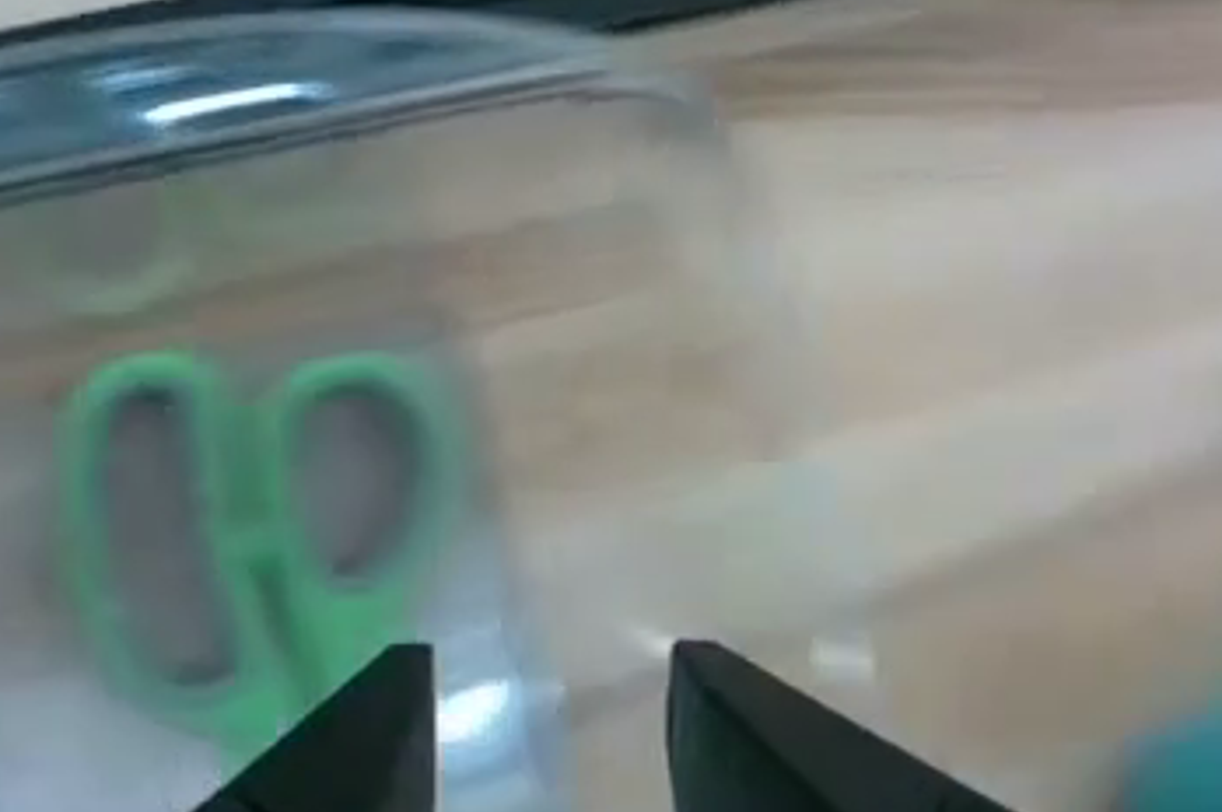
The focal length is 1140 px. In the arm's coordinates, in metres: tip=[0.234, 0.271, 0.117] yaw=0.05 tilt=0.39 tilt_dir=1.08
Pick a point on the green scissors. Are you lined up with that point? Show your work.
Green scissors: pixel (316, 614)
Spot straight below the gripper: (377, 568)
Error right in the image ≈ -0.012 m
Error up in the image ≈ -0.009 m
Image right, in the arm's axes = (cos(yaw), sin(yaw)) = (cos(0.05), sin(0.05)) = (0.999, 0.050)
Image up, in the arm's axes = (-sin(yaw), cos(yaw)) = (-0.050, 0.999)
Move = error right × image right + error up × image up = -0.012 × (0.999, 0.050) + (-0.009) × (-0.050, 0.999) = (-0.012, -0.010) m
Target = tip + move = (0.234, 0.271) + (-0.012, -0.010) = (0.222, 0.261) m
Length of the move = √((-0.012)² + (-0.010)²) = 0.016 m
Lined up (within 0.02 m)? 0.016 < 0.02, so yes
